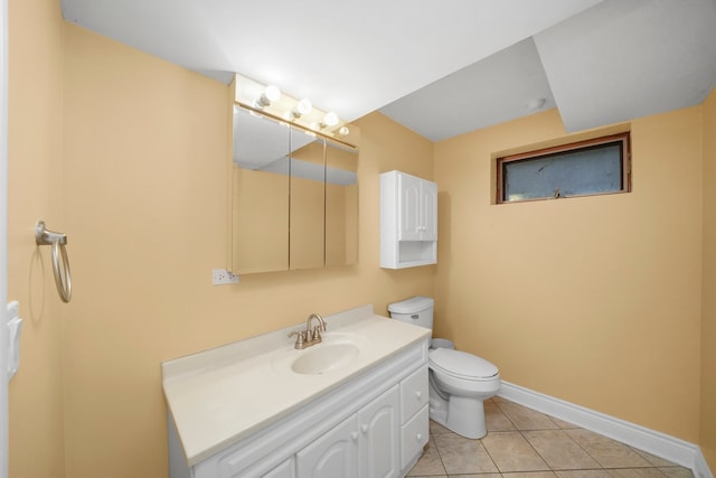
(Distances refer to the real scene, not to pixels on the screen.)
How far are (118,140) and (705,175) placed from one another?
117 inches

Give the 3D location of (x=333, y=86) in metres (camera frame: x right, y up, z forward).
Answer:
(-0.13, 0.80, 1.33)

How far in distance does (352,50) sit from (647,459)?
2845 millimetres

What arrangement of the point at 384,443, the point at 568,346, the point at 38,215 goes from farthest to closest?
1. the point at 568,346
2. the point at 384,443
3. the point at 38,215

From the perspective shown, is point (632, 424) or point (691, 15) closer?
point (691, 15)

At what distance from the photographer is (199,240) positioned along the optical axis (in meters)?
1.17

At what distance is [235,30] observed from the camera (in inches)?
38.1

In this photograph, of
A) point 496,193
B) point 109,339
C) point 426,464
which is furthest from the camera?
point 496,193

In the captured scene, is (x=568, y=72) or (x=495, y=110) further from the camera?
(x=495, y=110)

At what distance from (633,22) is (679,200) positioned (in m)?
1.17

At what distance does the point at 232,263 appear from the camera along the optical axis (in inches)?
47.3

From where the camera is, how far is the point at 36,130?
0.67 metres

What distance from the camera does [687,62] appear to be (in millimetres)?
1192

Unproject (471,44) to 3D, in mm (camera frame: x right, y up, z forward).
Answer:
(469, 805, 1048)

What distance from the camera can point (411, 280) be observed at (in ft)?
7.59

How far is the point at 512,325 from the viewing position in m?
2.13

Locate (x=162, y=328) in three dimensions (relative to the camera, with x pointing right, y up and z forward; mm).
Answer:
(-826, -379, 1072)

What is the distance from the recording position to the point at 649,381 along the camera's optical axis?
1.63m

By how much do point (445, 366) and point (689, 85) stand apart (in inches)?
82.5

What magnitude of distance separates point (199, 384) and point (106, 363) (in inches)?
13.2

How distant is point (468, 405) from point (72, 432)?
2014 millimetres

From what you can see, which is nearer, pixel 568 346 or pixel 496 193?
pixel 568 346

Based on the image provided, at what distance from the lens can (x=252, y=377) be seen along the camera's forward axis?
109 cm
